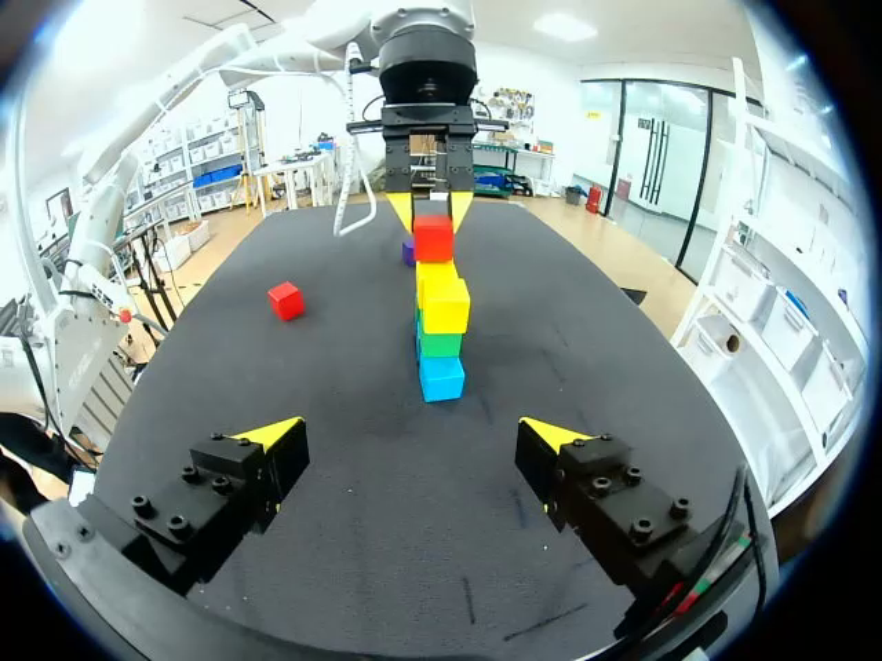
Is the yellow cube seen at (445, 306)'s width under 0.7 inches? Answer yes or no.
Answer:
No.
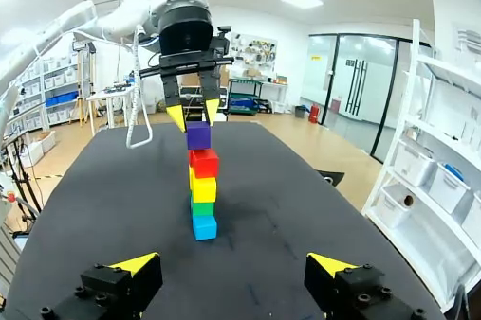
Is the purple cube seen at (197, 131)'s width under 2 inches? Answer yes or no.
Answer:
Yes.
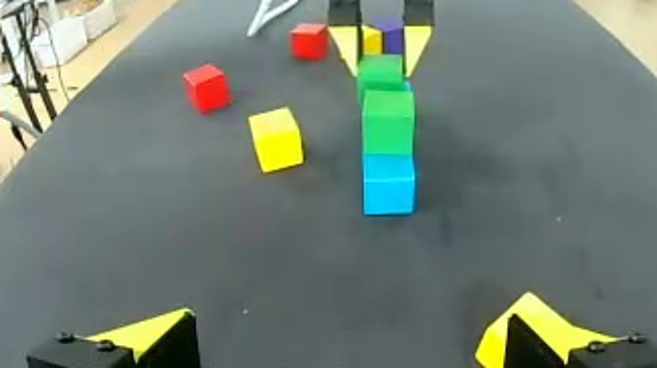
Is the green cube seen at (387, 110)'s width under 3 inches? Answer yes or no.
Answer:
Yes.
